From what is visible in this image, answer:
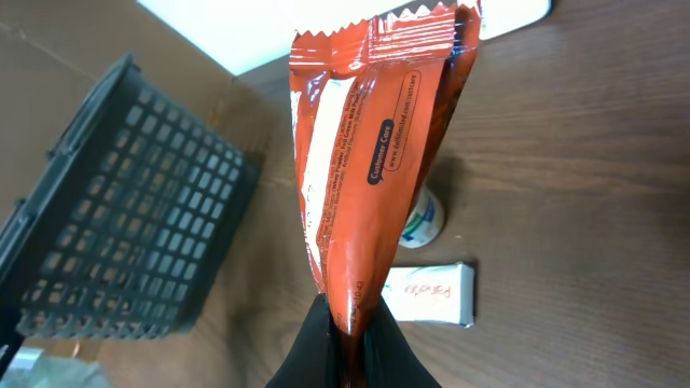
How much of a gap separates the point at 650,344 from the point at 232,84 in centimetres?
96.4

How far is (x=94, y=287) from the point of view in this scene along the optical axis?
471mm

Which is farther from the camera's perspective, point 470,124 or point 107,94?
point 107,94

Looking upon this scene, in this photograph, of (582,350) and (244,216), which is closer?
(582,350)

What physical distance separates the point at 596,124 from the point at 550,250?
0.394 ft

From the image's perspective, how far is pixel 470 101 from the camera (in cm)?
40.0

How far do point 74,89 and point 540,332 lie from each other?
872mm

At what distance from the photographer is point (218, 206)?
0.59 m

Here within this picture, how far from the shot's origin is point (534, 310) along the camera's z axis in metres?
0.28

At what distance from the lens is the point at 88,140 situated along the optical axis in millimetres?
439

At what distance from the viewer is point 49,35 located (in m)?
0.66

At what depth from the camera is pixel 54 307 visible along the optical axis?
0.44 metres

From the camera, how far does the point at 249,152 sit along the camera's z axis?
714 millimetres

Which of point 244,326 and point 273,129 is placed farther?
point 273,129

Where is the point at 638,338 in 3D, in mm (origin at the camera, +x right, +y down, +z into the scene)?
(197, 97, 230)

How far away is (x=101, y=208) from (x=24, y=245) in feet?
0.29

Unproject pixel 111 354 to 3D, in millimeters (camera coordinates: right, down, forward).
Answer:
(-497, 349, 747)

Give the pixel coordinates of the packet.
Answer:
[367, 162]
